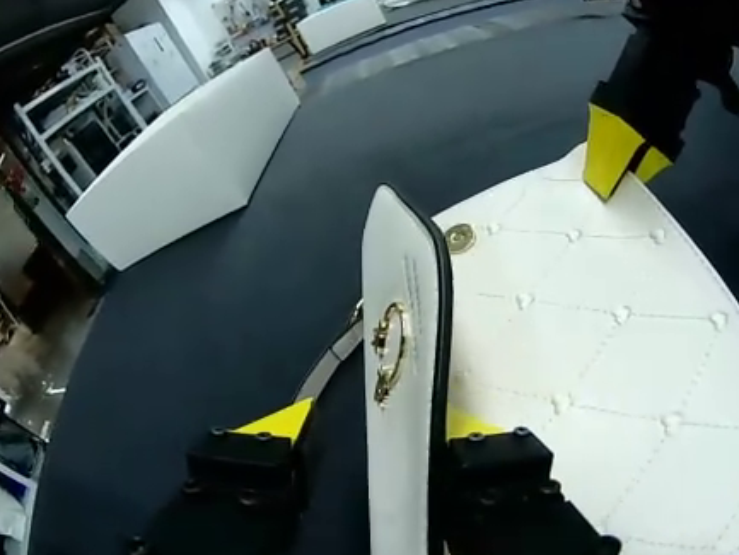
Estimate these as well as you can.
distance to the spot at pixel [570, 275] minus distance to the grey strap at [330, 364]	-79 millimeters
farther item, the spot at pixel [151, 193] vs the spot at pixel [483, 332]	The spot at pixel [151, 193]
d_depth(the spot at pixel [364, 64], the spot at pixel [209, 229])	310 millimeters
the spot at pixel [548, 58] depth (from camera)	418 millimeters
